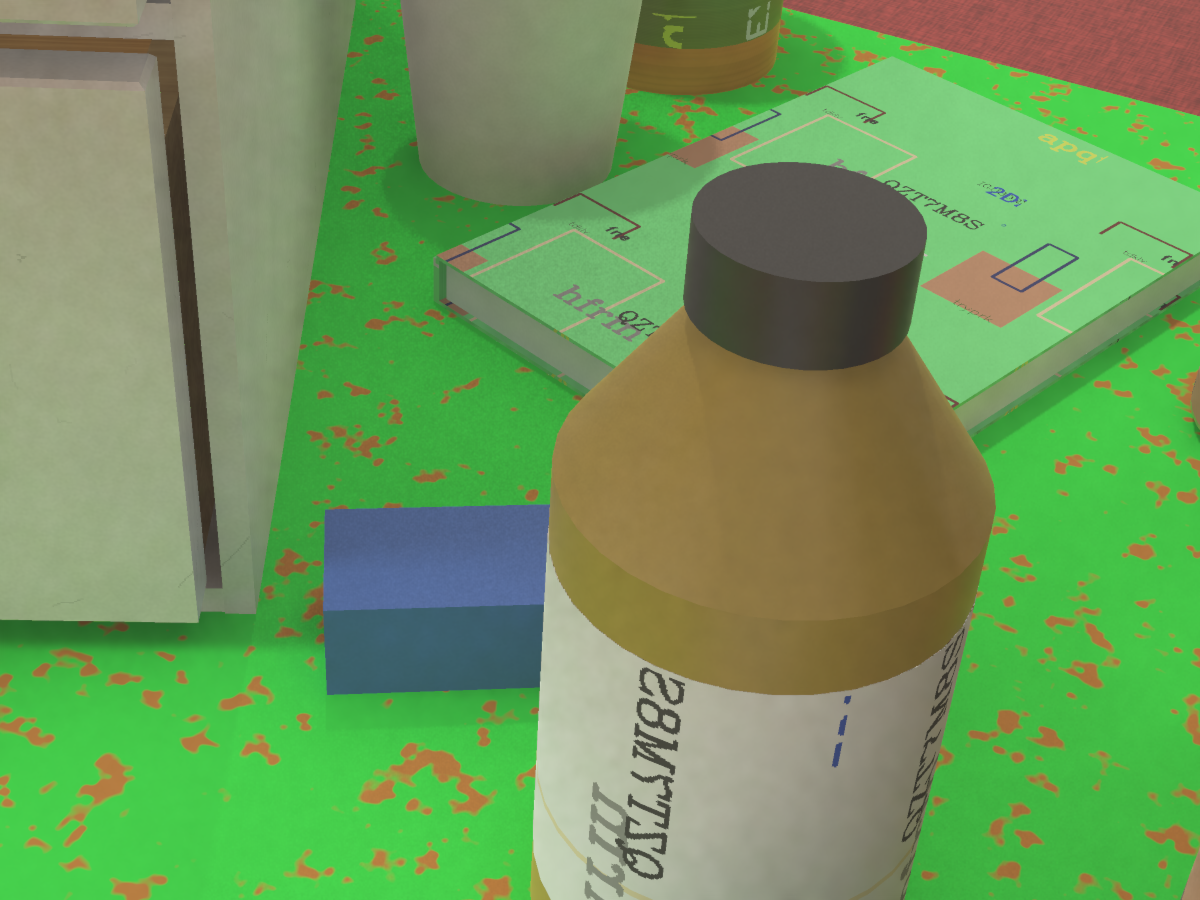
measured depth of the bottle at 759,568:
23.6 centimetres
measured distance point 719,792 to point 74,11:
14.9 centimetres
point 74,11 depth estimate:
27.7 centimetres
3D distance between point 1054,315 and the bottle at 759,568:
23.2 centimetres
point 919,321 depth:
44.0 centimetres
